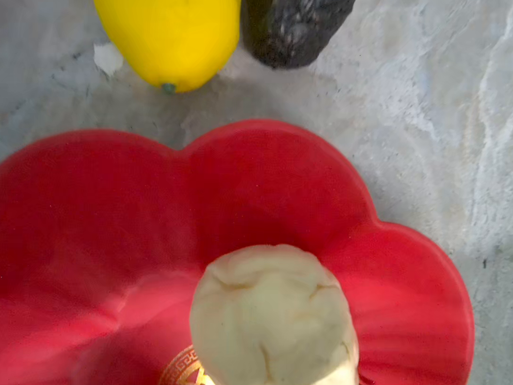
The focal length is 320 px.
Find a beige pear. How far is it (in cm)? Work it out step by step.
Position in the image: (272, 328)
Opposite edges: (192, 345), (350, 314)
Apparent span = √((350 - 192)² + (345 - 314)²) = 161 px
Real span ≈ 6.1 cm
Depth = focal length × real span / apparent span = 320 × 6.1 / 161 = 12.1 cm
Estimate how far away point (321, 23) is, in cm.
14.9
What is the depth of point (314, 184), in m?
0.139
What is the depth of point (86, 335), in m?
0.152
